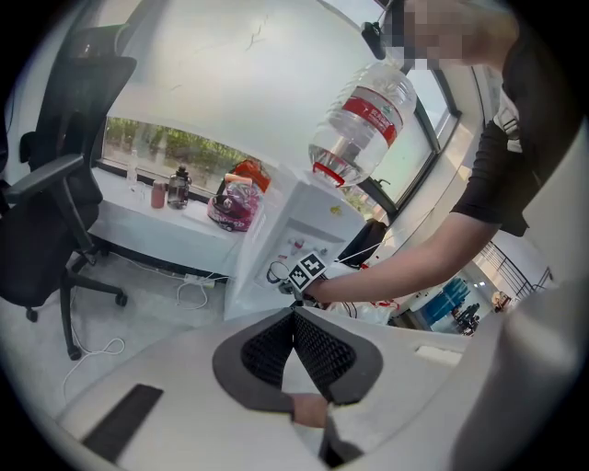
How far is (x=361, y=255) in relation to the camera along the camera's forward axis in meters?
1.142

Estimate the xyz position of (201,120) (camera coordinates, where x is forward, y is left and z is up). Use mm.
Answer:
(574, 541, 677)

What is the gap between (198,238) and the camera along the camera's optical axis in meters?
0.630

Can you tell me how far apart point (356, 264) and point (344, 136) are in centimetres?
112.6

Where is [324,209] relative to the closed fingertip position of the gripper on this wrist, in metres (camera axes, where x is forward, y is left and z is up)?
(0.264, -0.075, 0.128)

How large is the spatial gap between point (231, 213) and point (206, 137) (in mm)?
517

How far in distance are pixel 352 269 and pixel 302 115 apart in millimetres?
1260

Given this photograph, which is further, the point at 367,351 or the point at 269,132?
the point at 269,132

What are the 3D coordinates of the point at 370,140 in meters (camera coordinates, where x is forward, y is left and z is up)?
(0.320, -0.217, 0.274)

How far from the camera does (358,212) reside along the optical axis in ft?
1.396

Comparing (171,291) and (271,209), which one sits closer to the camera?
(271,209)

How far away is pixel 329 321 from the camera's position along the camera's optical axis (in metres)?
0.072

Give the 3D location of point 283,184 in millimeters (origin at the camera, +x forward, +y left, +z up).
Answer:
(397, 31, 154)

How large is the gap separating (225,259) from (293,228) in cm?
55.3

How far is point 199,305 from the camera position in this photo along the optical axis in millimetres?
663

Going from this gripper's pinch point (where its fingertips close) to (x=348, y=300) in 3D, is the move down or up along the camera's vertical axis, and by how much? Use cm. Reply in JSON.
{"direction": "down", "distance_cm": 9.8}

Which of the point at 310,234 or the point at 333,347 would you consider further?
the point at 310,234

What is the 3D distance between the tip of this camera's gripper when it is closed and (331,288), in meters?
0.234

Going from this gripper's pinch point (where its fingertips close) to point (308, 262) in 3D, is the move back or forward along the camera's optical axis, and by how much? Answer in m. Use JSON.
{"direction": "forward", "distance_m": 0.249}

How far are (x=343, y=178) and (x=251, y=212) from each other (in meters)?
0.471

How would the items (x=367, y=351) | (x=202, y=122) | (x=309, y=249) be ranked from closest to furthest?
(x=367, y=351), (x=309, y=249), (x=202, y=122)

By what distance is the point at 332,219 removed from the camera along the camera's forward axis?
0.403 metres

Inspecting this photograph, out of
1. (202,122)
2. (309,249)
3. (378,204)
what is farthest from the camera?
(378,204)

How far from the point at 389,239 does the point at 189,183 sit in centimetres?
172.5

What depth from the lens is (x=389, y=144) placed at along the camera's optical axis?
0.341 metres

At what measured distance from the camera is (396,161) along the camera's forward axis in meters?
0.963

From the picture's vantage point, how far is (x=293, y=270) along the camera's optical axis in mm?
362
